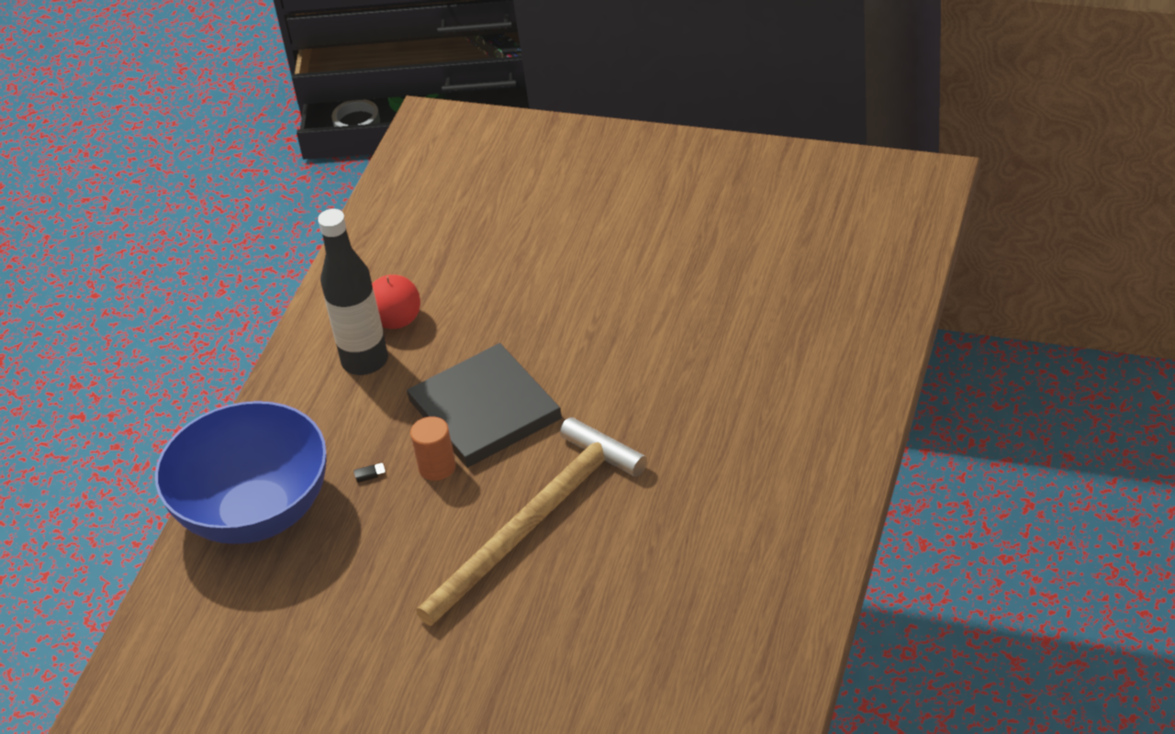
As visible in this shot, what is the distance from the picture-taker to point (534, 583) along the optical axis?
2.479 meters

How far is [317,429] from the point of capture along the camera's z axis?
257.8 centimetres

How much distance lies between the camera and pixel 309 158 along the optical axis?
4.401 meters

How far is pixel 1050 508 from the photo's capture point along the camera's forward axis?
3.583m

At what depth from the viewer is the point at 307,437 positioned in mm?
2609

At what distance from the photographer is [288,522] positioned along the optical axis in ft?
8.252

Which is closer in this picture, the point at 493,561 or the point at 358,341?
the point at 493,561

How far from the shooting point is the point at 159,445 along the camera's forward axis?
12.767ft

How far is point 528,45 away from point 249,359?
0.985 m

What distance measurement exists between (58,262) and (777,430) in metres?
2.095

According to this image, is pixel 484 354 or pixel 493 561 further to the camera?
pixel 484 354

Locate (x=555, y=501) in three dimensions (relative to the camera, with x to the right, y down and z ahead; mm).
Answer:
(-36, 154, 2542)

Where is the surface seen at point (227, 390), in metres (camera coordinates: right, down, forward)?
(-0.643, 0.042, 3.974)

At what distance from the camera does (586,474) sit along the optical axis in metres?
2.570

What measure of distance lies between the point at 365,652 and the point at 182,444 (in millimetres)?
364

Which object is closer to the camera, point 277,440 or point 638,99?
point 277,440

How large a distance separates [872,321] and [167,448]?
0.862m
